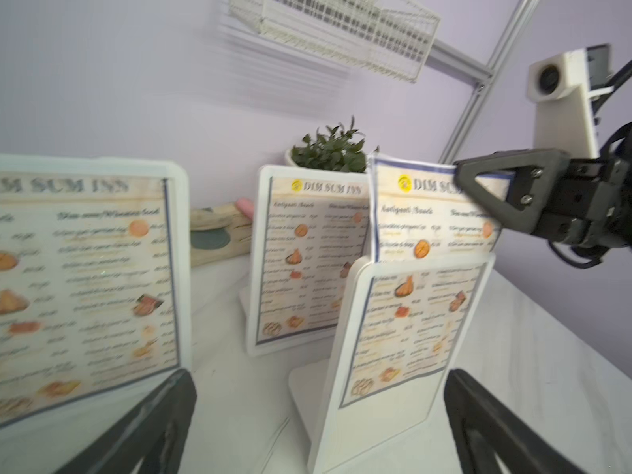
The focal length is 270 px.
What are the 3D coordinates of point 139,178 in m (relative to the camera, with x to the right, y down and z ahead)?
(-0.130, -0.041, 0.200)

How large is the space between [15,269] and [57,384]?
106 millimetres

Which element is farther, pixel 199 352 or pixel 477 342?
pixel 477 342

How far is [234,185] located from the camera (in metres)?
0.566

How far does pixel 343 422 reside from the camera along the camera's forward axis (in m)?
0.248

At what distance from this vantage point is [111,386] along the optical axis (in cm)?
25.7

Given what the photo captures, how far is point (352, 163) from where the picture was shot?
18.08 inches

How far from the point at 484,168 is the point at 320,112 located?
426 mm

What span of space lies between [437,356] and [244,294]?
273 millimetres

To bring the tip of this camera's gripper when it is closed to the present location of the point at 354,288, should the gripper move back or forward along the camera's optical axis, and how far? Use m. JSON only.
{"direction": "forward", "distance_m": 0.095}

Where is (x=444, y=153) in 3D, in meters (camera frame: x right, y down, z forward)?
(0.414, -0.253, 0.835)

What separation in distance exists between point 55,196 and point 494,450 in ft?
0.848

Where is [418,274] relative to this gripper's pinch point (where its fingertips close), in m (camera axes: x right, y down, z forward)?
(0.079, -0.022, 0.115)

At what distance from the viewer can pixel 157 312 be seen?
24.9 cm

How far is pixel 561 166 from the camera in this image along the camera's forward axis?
8.07 inches

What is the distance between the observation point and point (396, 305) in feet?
0.705

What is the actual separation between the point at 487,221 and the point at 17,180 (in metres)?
0.341

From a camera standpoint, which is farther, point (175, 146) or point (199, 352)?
point (175, 146)

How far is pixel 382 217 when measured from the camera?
0.188m

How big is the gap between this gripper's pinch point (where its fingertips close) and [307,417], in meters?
0.248

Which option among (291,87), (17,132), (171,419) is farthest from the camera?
(291,87)

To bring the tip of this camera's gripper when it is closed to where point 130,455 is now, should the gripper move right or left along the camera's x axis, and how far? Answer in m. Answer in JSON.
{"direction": "left", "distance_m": 0.048}

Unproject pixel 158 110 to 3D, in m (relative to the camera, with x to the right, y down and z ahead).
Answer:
(-0.253, -0.192, 0.435)

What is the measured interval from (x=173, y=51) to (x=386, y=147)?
0.505 metres

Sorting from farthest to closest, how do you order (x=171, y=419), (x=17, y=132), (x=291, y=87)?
(x=291, y=87), (x=17, y=132), (x=171, y=419)

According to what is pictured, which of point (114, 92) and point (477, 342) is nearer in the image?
point (114, 92)

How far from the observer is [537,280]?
0.674 meters
